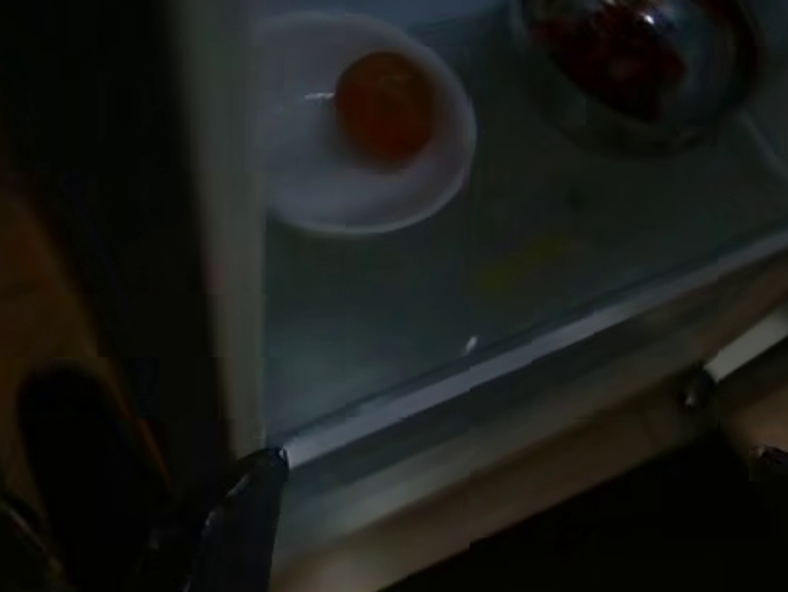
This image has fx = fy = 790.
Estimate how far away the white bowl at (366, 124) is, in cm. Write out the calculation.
Real size ≈ 13.3 cm
Edge pixels: (366, 16), (366, 233)
Size in the image = 233 - 16 = 217 px
Distance = focal length · real size / size in the image = 790 · 13.3 / 217 = 48.4 cm
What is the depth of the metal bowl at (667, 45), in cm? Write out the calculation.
Real size ≈ 17.3 cm
Edge pixels: (515, 45), (761, 45)
Size in the image = 761 - 515 = 246 px
Distance = focal length · real size / size in the image = 790 · 17.3 / 246 = 55.6 cm
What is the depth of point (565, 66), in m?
0.540
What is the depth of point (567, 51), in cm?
54.0
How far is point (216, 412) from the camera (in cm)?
22.4
